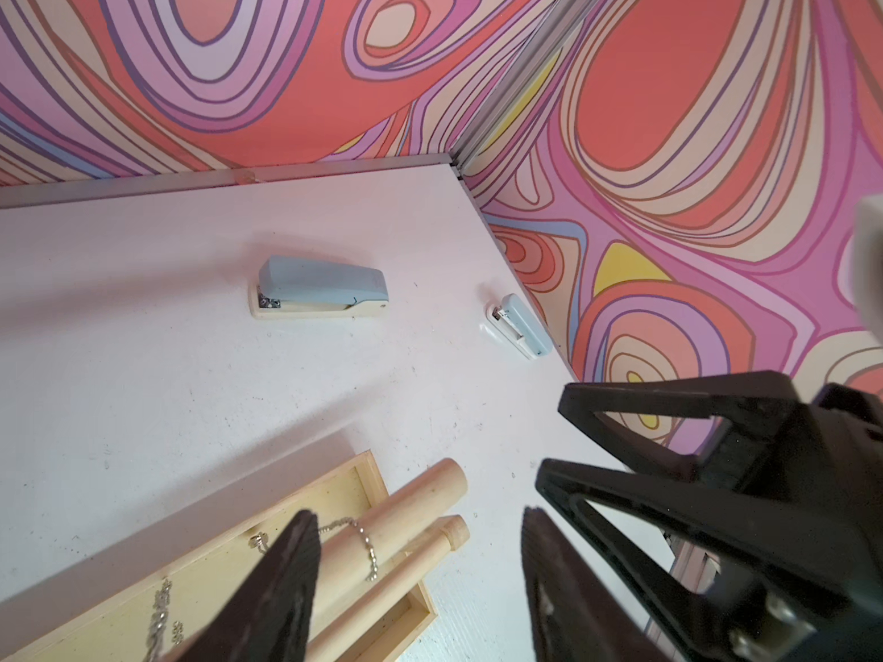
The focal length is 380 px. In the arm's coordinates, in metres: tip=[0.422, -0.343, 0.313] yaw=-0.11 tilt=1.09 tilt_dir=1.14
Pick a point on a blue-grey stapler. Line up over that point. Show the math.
Blue-grey stapler: pixel (304, 288)
Where the gripper would land: (335, 538)
Offset right in the image: about 0.011 m (measured in the arm's xy plane; from this camera angle, the point appears left of the landing spot)
Offset up in the image: about 0.209 m
Image right, in the arm's axes = (cos(yaw), sin(yaw)) = (cos(-0.11), sin(-0.11)) = (0.994, -0.110)
Image up, in the arm's axes = (-sin(yaw), cos(yaw)) = (0.110, 0.994)
Move = offset right * image right + offset up * image up = 0.011 * (0.994, -0.110) + 0.209 * (0.110, 0.994) = (0.034, 0.207) m
New position = tip + move = (0.422, -0.343) + (0.034, 0.207) = (0.456, -0.136) m
Length of the move = sqrt(0.034^2 + 0.207^2) = 0.210 m
Lined up to begin with (within 0.02 m)? 0.210 >= 0.02, so no
